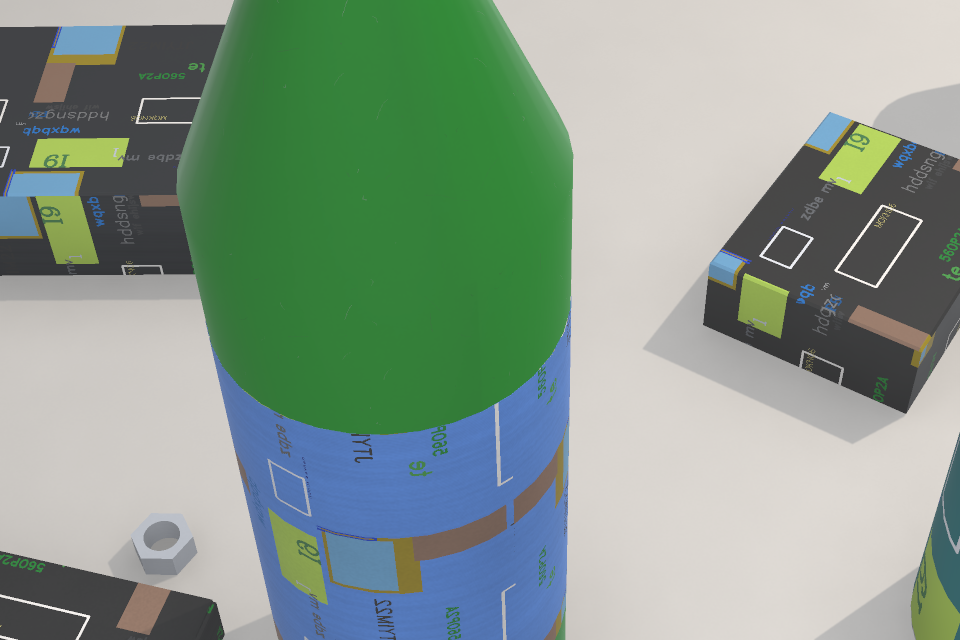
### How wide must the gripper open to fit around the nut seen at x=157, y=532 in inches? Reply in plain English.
To grasp the nut seen at x=157, y=532, the gripper must open about 0.6 inches.

